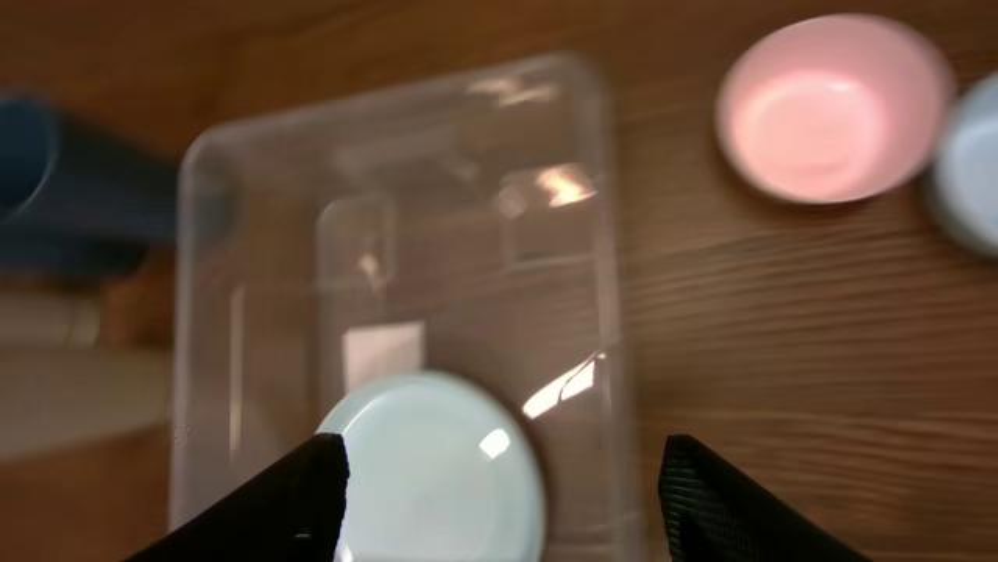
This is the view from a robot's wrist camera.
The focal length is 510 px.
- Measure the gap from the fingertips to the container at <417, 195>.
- 35.9 centimetres
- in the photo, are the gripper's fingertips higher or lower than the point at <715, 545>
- higher
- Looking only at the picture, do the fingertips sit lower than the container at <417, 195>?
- yes
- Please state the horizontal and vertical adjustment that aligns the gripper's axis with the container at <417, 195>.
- left by 6.8 centimetres and down by 4.4 centimetres
